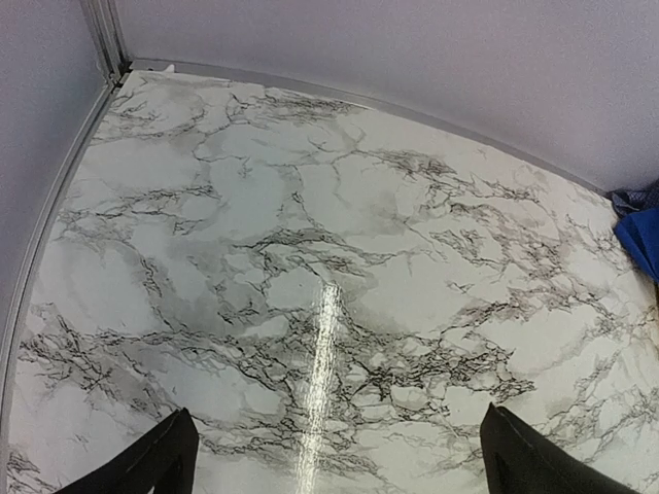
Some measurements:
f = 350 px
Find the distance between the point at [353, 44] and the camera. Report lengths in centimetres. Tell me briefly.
I'd estimate 35.4 cm.
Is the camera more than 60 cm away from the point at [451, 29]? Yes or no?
No
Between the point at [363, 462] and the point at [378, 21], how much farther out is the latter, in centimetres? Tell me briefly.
Roughly 4.5 cm.
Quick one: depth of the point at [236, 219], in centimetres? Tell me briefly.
Depth: 32.4 cm.
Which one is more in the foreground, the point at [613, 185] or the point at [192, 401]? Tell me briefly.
The point at [192, 401] is closest.
